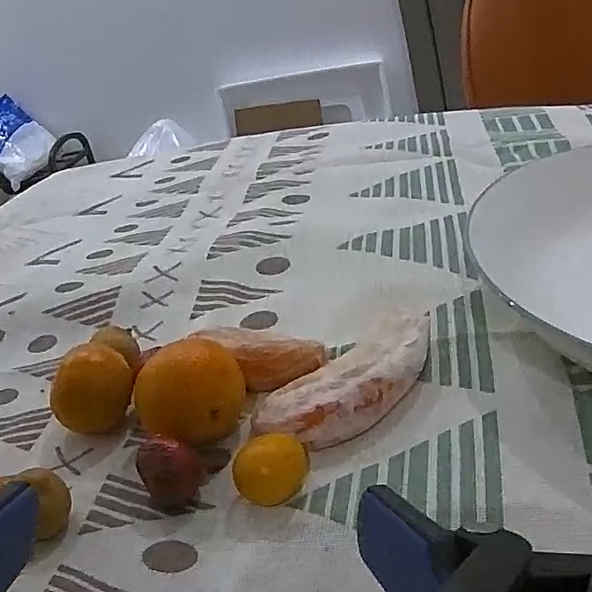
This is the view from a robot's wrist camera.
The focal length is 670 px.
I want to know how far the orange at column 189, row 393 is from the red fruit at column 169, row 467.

approximately 0.031 m

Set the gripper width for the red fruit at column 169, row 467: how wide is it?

approximately 0.022 m

